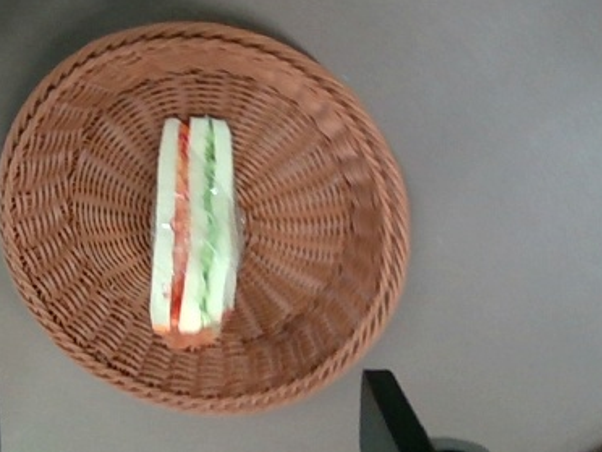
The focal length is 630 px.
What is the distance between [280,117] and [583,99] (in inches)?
8.21

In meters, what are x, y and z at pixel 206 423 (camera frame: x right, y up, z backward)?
(-0.084, -0.172, -0.562)

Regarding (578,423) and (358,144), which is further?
(578,423)

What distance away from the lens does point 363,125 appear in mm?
398

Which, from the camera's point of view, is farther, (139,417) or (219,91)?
(139,417)

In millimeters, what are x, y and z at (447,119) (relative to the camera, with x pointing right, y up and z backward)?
(103, 76, -447)

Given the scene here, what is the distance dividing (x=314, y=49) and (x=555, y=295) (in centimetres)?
26.1

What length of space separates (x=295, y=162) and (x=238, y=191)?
0.05m

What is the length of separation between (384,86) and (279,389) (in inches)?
9.26

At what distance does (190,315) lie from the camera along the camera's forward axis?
37.7 cm

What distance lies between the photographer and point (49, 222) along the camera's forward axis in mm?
472

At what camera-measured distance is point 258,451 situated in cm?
57.0

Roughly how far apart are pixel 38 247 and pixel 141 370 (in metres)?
0.12

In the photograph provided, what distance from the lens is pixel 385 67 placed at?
1.431 ft

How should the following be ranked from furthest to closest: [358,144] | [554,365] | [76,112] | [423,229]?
[554,365] → [423,229] → [76,112] → [358,144]

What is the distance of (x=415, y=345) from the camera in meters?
0.52

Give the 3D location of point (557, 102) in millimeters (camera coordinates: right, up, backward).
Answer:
(177, 86, -439)

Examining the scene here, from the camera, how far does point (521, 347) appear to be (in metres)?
0.51

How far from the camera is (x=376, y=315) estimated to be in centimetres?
44.7

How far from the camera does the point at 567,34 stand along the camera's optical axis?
422mm

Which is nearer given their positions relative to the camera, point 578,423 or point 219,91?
point 219,91

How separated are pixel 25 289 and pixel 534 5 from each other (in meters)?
0.41

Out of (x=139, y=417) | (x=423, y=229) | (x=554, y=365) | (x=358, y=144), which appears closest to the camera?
(x=358, y=144)
